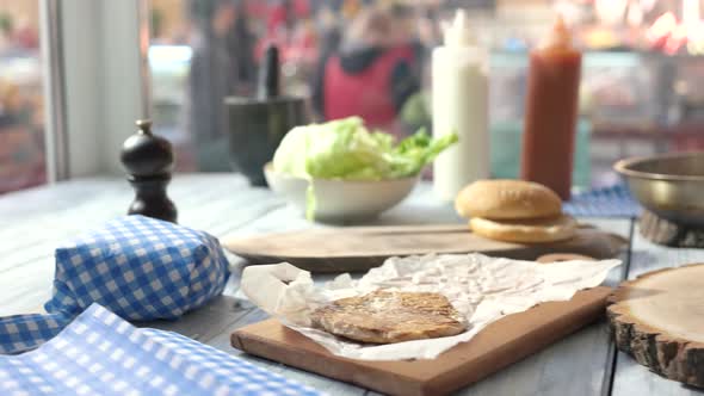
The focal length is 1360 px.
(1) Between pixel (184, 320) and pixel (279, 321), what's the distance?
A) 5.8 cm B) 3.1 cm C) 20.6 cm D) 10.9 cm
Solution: D
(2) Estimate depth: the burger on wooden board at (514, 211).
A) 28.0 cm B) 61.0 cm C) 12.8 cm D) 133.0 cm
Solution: D
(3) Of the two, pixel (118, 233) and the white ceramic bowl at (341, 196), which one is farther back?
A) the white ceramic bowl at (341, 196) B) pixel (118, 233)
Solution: A
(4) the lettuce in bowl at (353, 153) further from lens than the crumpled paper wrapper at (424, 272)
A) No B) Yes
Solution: B
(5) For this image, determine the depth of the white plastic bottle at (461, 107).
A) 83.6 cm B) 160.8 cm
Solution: B
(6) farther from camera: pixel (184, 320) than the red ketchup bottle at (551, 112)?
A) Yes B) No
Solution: B
